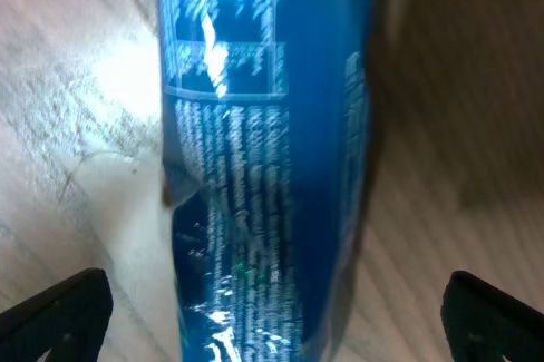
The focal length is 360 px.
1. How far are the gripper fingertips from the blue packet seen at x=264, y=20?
approximately 6.8 centimetres
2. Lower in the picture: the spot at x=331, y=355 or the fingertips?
the spot at x=331, y=355
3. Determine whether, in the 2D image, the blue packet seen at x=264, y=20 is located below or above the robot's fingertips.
above
